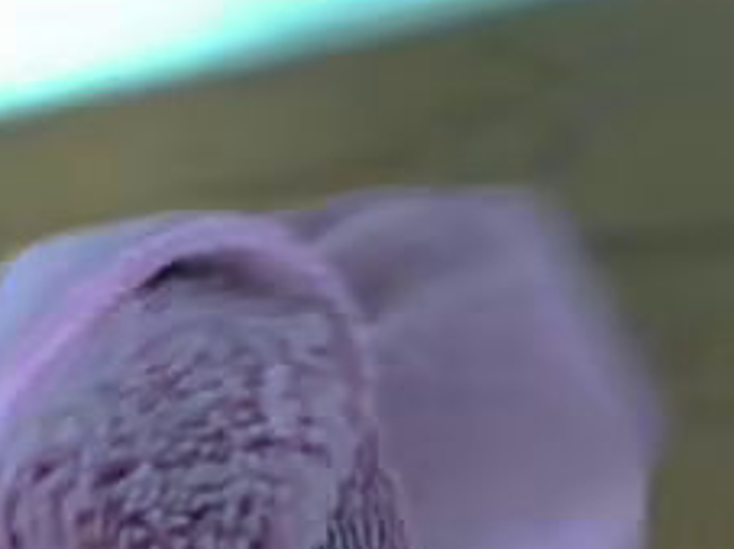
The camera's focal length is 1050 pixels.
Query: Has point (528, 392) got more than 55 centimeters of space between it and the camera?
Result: No
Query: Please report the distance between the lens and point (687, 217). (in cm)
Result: About 35.2 centimeters
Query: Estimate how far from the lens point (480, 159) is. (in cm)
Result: About 36.3 centimeters
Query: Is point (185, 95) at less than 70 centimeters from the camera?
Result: Yes
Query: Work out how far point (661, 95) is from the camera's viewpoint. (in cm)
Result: About 36.9 centimeters
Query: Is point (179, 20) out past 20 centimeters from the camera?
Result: Yes
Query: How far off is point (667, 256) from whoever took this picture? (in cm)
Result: About 34.8 centimeters
